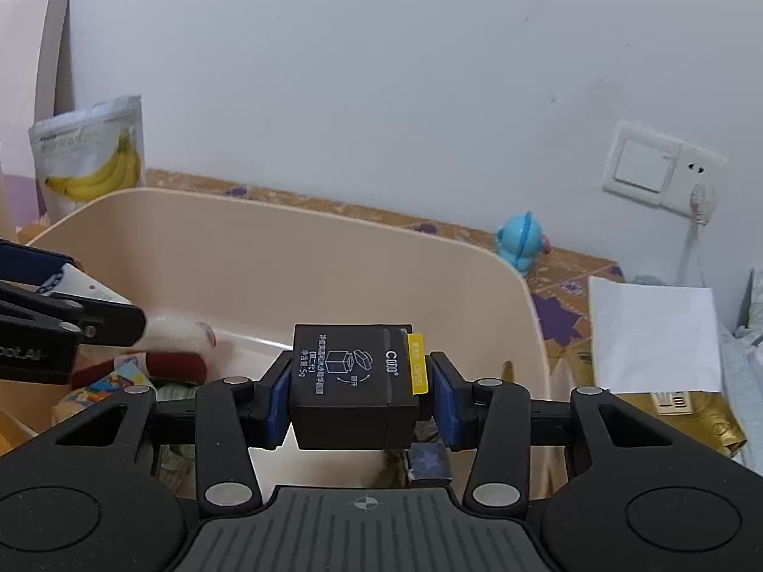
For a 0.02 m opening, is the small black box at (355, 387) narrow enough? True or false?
False.
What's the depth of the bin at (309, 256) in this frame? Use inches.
Approx. 12 in.
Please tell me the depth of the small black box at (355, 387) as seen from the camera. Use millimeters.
Approx. 118 mm.
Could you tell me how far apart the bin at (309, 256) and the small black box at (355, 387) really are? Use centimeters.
Approx. 19 cm.
